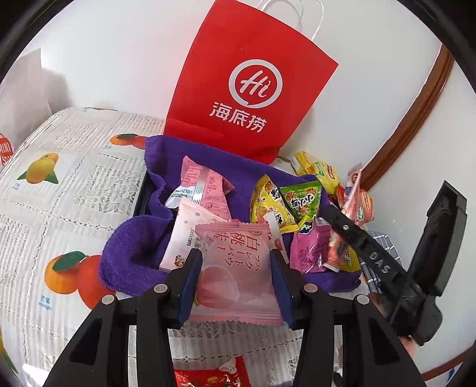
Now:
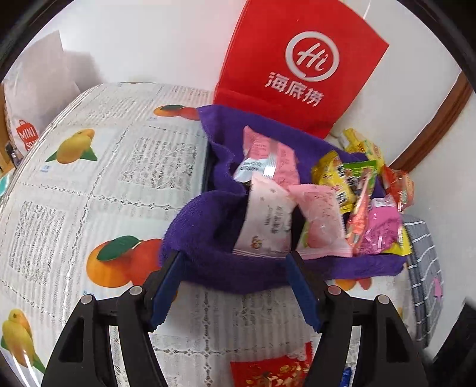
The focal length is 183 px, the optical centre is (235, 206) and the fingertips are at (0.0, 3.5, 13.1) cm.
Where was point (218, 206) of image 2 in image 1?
[146, 228]
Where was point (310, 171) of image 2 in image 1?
[250, 195]
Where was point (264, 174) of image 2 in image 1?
[193, 200]
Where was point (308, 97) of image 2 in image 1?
[251, 124]
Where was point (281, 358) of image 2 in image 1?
[212, 370]
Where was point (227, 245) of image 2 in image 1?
[154, 263]
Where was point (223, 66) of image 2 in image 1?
[172, 97]
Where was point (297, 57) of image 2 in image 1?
[239, 86]
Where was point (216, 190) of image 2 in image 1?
[147, 214]
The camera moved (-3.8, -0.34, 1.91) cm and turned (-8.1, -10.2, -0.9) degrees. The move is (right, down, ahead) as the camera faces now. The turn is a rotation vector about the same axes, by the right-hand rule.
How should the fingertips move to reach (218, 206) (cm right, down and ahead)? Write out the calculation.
Match in image 1: (146, 228)
Lens distortion: too large to triangulate
Depth by eye ≈ 13.8 cm
Right of the camera = (x − centre x) × depth ÷ focal length = (218 − 235) × 13.8 ÷ 183 = -1.3 cm
Down from the camera = (y − centre y) × depth ÷ focal length = (206 − 206) × 13.8 ÷ 183 = 0.0 cm
Offset = (right, down, depth) − fingertips = (-1.3, 0.0, 13.8) − (0.0, 3.5, 13.1) = (-1.3, -3.5, 0.7) cm
Would closing now pinch that exact spot? no
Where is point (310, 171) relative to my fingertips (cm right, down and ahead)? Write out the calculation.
Match in image 1: (250, 195)
Lens distortion: too large to triangulate
Depth by eye ≈ 25.3 cm
Right of the camera ≈ 11.3 cm
Down from the camera ≈ -5.2 cm
Offset = (right, down, depth) − fingertips = (11.3, -5.2, 25.3) − (0.0, 3.5, 13.1) = (11.3, -8.7, 12.2) cm
Would closing now pinch that exact spot? no
